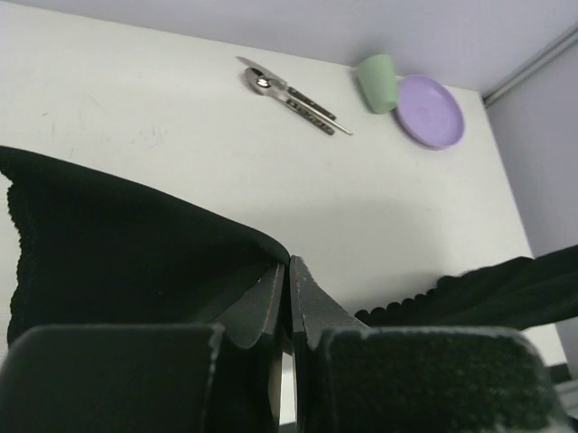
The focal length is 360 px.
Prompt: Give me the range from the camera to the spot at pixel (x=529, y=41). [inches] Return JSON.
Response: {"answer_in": 31.9}

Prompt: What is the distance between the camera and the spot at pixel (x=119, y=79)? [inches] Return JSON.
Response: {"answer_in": 23.9}

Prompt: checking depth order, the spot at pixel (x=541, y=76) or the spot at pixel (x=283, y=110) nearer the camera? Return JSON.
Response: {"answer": "spot at pixel (x=283, y=110)"}

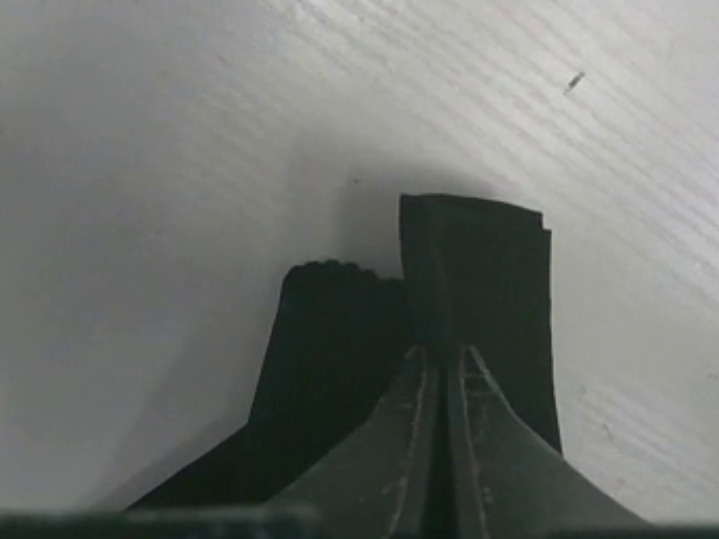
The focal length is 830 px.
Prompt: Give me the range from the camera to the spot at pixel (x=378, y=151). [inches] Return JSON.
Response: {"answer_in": 6.3}

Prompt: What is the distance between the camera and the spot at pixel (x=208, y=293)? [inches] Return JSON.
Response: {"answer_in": 6.4}

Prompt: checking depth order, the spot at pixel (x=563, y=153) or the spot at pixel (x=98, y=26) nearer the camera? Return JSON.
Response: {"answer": "spot at pixel (x=98, y=26)"}

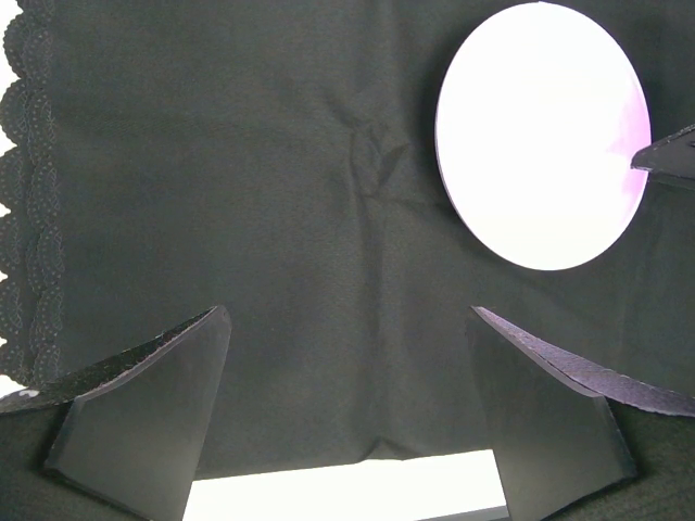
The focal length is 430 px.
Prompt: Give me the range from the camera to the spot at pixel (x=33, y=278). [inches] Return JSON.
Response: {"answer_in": 9.6}

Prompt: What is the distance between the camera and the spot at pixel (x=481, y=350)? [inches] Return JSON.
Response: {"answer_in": 5.2}

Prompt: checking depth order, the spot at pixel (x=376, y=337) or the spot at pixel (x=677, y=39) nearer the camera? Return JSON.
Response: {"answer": "spot at pixel (x=376, y=337)"}

